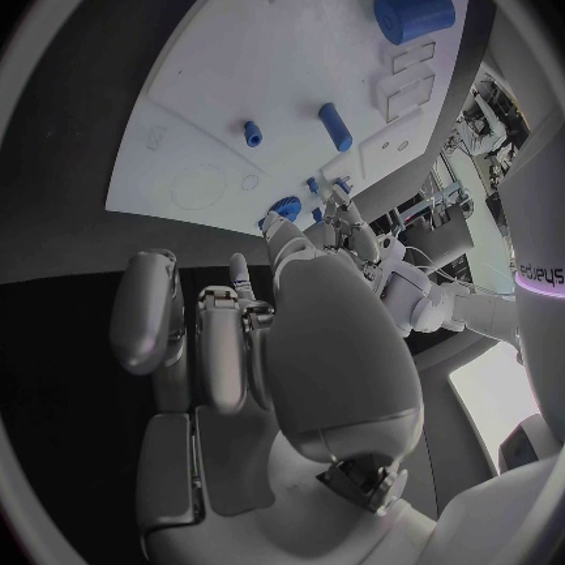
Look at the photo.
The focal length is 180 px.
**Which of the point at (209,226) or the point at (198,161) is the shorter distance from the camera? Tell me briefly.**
The point at (198,161) is closer to the camera.

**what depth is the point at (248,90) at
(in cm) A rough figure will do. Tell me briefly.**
Approximately 9 centimeters.

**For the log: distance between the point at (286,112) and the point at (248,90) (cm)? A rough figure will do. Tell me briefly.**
About 4 centimeters apart.

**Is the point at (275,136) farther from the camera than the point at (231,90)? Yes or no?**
Yes.

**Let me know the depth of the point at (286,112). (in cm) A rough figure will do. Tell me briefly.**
The camera is 12 centimeters from the point at (286,112).

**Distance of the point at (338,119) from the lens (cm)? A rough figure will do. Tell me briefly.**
Its depth is about 12 centimeters.

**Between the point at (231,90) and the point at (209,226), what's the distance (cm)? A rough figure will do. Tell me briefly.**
About 19 centimeters apart.

